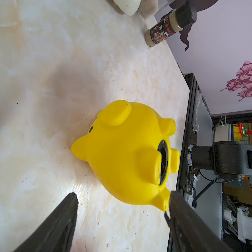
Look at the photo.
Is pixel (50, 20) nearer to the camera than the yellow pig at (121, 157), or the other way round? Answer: It's the yellow pig at (121, 157).
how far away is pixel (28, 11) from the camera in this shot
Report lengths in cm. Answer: Somewhere near 15.2 cm.
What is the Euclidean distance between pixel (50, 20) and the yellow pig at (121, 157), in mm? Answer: About 180 mm apart.
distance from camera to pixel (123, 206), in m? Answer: It's about 0.239 m away.
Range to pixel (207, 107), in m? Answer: Its depth is about 0.681 m.
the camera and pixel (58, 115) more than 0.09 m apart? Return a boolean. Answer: true
